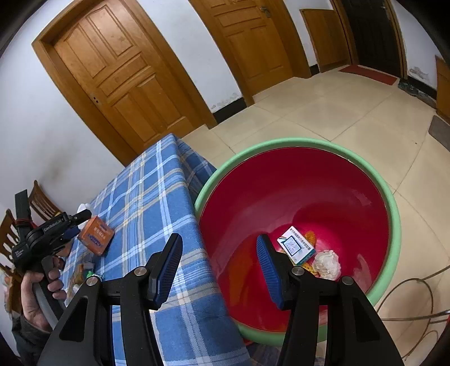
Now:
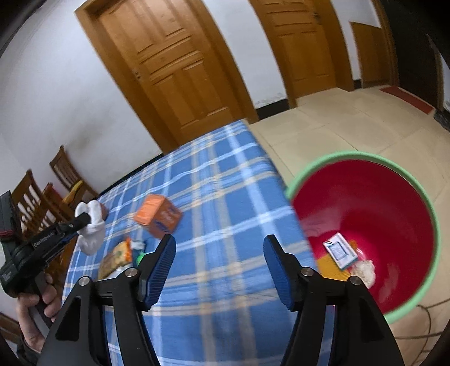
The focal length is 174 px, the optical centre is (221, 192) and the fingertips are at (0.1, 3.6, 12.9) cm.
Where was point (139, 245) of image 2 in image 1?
[89, 265]
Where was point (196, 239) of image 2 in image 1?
[123, 255]
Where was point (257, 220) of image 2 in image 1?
[163, 232]
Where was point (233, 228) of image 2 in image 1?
[146, 242]
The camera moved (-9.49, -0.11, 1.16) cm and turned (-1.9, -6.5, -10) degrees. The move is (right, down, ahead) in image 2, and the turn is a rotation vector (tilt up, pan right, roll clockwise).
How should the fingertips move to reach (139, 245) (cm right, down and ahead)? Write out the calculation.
In image 1: (89, 265)
Lens distortion: too large to triangulate
Estimated depth: about 22.7 cm
Right of the camera: about -12.0 cm
Down from the camera: about 7.8 cm
Offset = (right, down, depth) - fingertips = (-12.0, 7.8, 22.7) - (0.1, 3.6, 12.9) = (-12.1, 4.2, 9.8) cm
Would the fingertips close on that exact spot? no
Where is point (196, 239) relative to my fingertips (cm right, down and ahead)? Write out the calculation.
In image 1: (123, 255)
Lens distortion: too large to triangulate
Estimated depth: about 21.2 cm
Right of the camera: about -3.2 cm
Down from the camera: about 5.9 cm
Offset = (right, down, depth) - fingertips = (-3.2, 5.9, 21.2) - (0.1, 3.6, 12.9) = (-3.3, 2.3, 8.3) cm
Would the fingertips close on that exact spot? no
